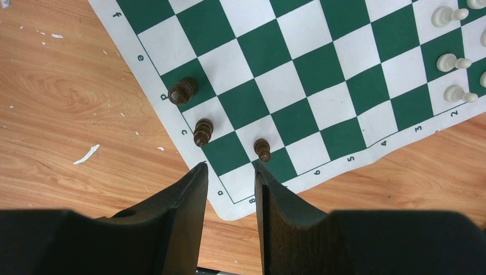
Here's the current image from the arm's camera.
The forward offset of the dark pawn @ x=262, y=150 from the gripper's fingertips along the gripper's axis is 53 millimeters.
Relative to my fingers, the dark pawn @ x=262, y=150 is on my right.
